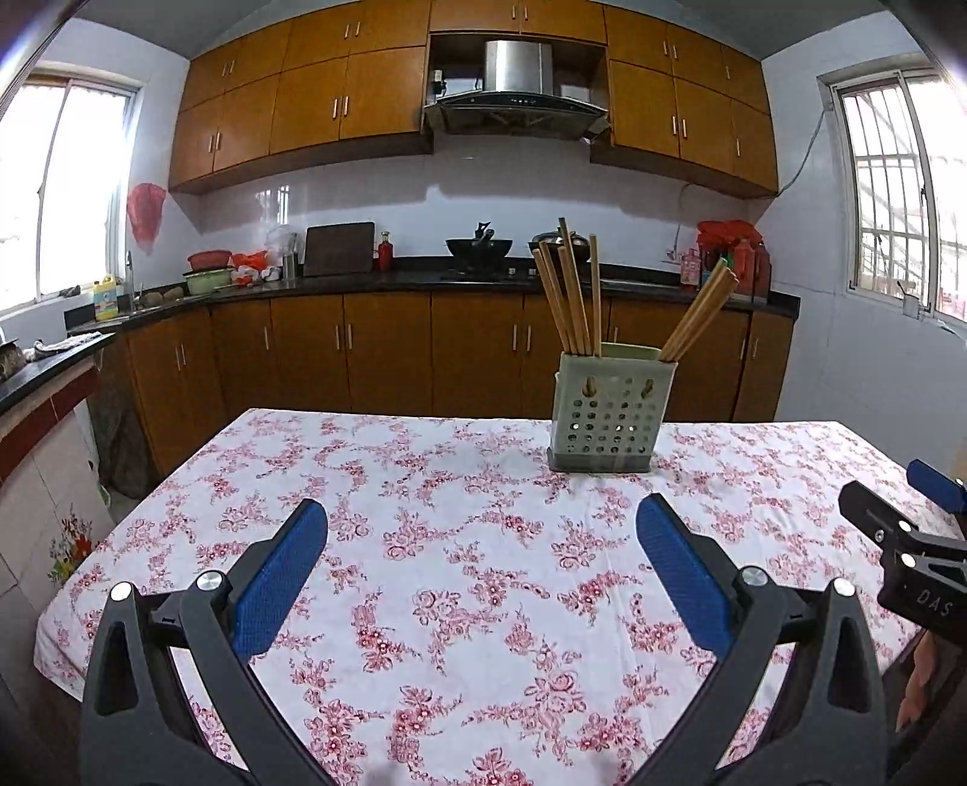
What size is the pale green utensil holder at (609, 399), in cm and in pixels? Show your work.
Physical size ≈ 15.7 cm
Edge pixels: (605, 472), (619, 344)
Size in pixels = √((619 − 605)² + (472 − 344)²) = 129 px
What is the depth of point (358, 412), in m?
1.666
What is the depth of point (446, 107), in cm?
133.4
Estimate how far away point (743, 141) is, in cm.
134.8
